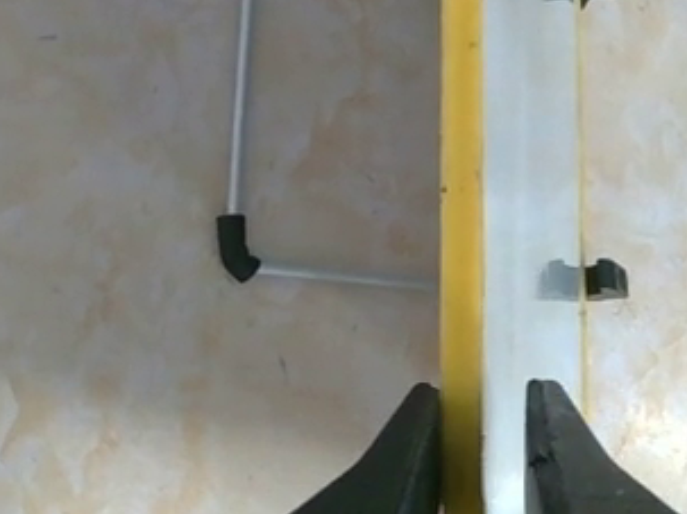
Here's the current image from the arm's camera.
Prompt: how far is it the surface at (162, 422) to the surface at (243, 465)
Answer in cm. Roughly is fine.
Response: 3 cm

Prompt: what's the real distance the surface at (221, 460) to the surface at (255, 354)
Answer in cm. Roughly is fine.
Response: 4 cm

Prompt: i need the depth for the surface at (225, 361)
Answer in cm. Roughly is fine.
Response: 37 cm

